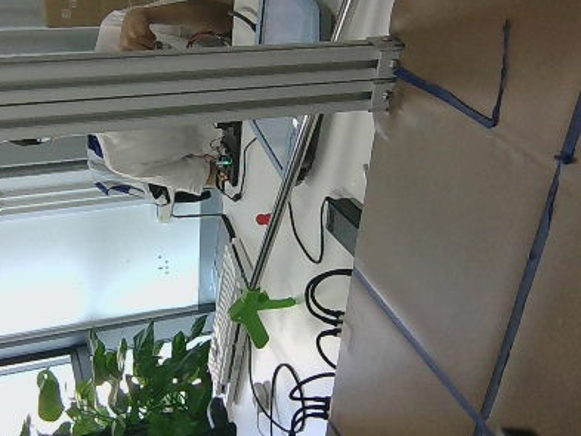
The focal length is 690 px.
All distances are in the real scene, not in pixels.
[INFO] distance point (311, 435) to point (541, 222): 72.6 centimeters
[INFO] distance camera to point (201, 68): 56.9 centimeters
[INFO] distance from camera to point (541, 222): 51.3 centimeters
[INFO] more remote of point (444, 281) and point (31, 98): point (444, 281)
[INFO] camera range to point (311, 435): 113.2 centimeters
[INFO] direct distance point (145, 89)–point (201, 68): 5.1 centimeters
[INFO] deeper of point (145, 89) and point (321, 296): point (321, 296)
